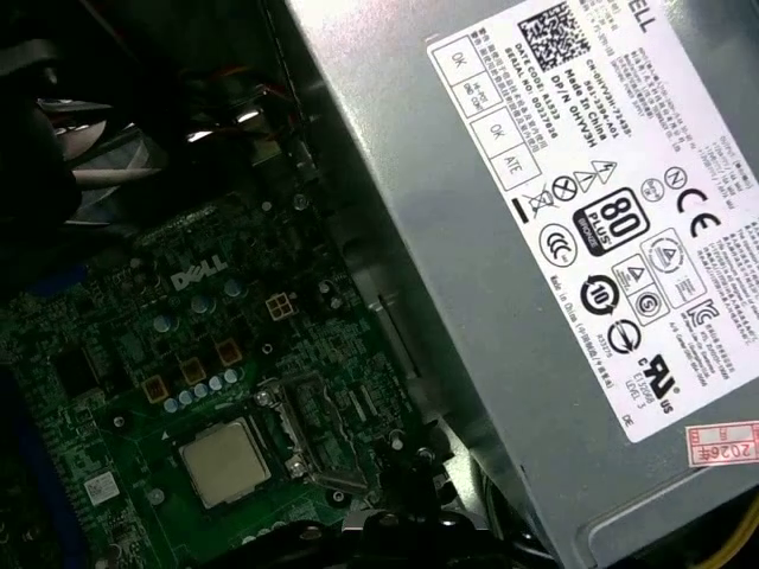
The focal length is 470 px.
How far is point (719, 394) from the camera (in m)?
0.080
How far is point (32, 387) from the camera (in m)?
0.214
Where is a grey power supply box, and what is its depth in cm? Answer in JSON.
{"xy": [543, 160], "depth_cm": 8.2}
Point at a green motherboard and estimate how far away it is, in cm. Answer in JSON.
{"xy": [211, 390], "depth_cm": 21.6}
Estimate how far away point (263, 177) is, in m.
0.209
